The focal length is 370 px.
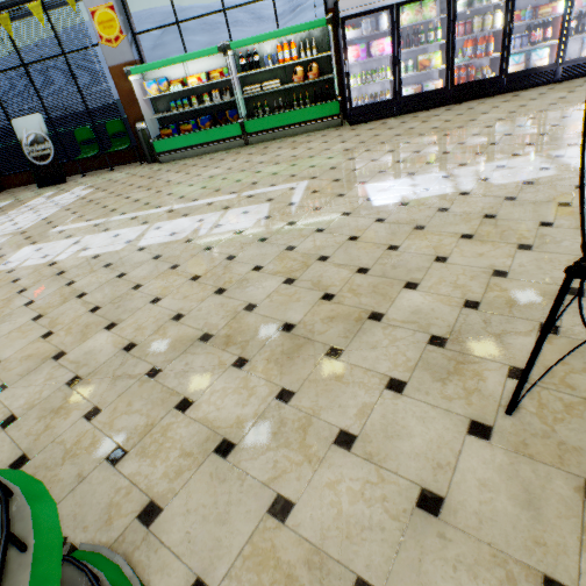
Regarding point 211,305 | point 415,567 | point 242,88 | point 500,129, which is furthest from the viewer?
point 242,88

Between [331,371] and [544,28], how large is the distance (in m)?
8.92

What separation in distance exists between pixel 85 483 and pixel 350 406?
1459 millimetres

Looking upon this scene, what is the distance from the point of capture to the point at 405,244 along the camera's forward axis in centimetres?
340

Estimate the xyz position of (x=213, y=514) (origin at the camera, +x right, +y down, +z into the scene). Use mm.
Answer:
(-365, 995, 1703)

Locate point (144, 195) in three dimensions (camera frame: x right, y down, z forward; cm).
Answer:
(-271, -178, 654)

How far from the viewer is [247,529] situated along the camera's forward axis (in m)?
1.63

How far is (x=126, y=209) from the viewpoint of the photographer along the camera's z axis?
6025 mm

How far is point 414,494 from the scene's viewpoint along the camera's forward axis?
1.65 metres

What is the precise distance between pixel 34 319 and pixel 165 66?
6415 mm

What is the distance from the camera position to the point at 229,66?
8181 mm

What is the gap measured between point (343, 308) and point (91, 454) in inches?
72.9

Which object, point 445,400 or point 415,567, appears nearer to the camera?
point 415,567

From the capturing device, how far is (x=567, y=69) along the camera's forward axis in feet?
24.8

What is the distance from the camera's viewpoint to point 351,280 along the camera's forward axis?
3071mm

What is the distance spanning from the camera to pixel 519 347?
2.22 metres

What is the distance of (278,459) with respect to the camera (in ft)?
6.15

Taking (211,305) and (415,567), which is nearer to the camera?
(415,567)

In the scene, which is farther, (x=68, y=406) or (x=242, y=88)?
(x=242, y=88)

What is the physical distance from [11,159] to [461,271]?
472 inches

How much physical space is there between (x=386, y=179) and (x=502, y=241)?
2078 millimetres

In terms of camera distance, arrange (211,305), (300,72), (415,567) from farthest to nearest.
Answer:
(300,72) → (211,305) → (415,567)

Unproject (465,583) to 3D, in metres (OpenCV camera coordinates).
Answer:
(0.60, 1.01, 1.39)
